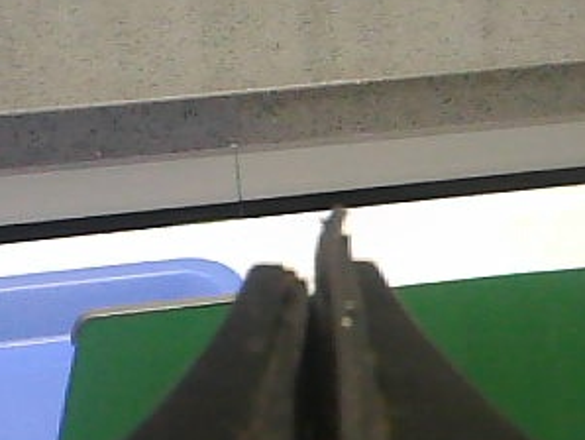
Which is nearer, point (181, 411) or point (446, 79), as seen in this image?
point (181, 411)

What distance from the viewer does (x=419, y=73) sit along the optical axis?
601 mm

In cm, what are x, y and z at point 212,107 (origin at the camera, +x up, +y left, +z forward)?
(7.0, 4.9, 59.3)

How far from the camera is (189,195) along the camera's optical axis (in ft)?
2.09

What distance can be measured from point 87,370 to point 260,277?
0.34 metres

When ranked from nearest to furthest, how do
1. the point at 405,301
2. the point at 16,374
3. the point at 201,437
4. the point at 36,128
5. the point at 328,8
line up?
1. the point at 201,437
2. the point at 405,301
3. the point at 16,374
4. the point at 36,128
5. the point at 328,8

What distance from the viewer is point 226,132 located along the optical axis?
1.987ft

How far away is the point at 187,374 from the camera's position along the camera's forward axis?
0.09m

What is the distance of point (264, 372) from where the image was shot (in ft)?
0.28

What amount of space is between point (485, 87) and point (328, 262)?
51.3 centimetres

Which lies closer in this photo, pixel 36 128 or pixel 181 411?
pixel 181 411

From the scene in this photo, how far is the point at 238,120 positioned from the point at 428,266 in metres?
0.15

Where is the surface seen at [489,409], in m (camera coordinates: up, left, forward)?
(-0.015, -0.016, 0.080)

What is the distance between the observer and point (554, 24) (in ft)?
2.14

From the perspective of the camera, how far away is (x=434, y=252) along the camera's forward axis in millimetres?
602

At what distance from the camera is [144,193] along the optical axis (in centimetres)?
63.2

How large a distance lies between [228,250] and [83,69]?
0.506ft

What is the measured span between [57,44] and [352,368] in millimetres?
619

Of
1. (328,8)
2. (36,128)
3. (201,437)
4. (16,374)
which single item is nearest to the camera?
(201,437)

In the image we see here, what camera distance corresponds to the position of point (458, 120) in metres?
0.62

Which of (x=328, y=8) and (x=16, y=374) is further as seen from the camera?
(x=328, y=8)

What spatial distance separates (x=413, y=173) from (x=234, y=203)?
0.397 ft

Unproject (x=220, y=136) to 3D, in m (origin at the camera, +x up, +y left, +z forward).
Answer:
(0.053, 0.045, 0.606)
